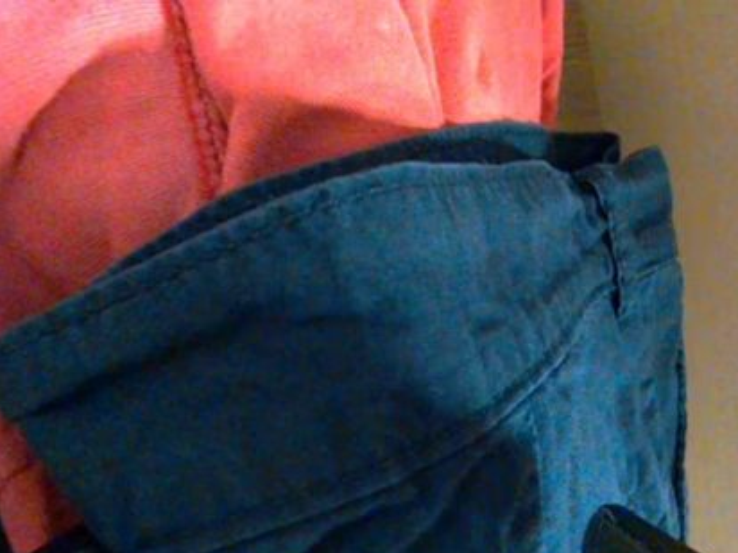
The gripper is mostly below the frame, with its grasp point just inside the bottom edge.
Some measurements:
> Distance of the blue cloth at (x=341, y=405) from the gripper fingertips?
2.3 cm
